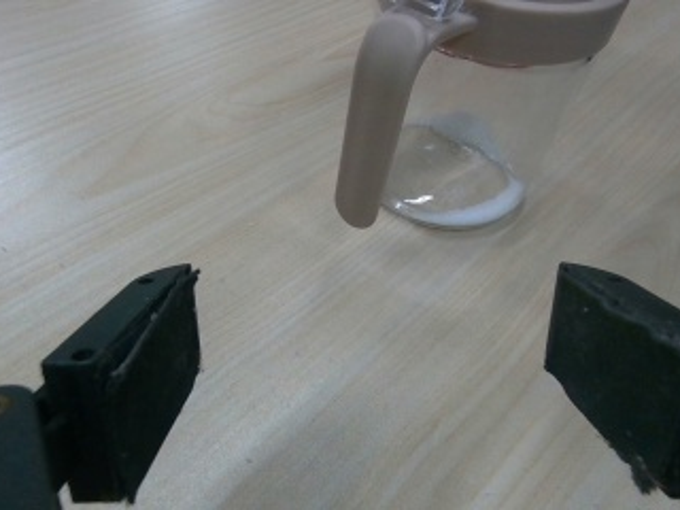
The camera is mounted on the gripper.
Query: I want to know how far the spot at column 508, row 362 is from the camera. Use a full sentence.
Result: The distance between the lens and the spot at column 508, row 362 is 6.4 inches.
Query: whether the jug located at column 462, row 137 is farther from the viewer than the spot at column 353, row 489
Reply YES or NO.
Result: YES
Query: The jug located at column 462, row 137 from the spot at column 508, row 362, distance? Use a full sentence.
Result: A straight line from the jug located at column 462, row 137 to the spot at column 508, row 362 would be 3.2 inches long.
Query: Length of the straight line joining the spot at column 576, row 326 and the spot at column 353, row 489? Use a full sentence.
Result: A straight line from the spot at column 576, row 326 to the spot at column 353, row 489 would be 3.3 inches long.
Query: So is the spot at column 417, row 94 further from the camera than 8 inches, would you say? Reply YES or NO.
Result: NO
